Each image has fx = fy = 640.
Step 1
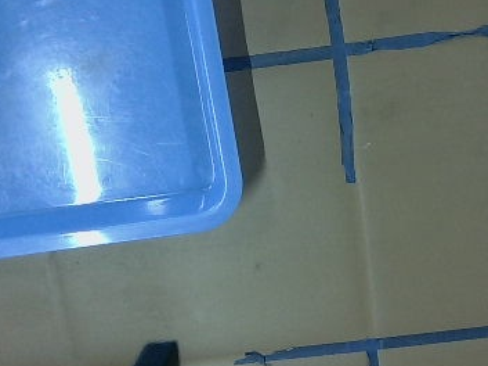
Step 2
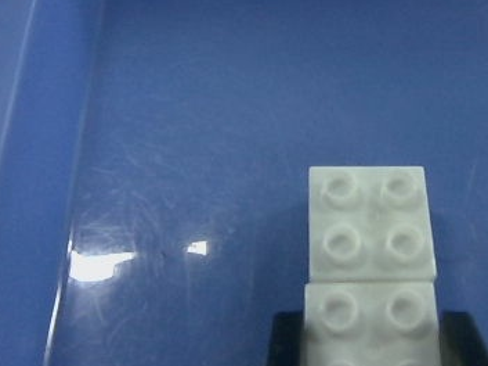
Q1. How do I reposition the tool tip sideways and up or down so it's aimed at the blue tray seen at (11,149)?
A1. 9.5 centimeters left / 5.0 centimeters up.

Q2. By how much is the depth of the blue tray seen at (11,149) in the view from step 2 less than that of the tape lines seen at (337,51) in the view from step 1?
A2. 30.0 centimeters.

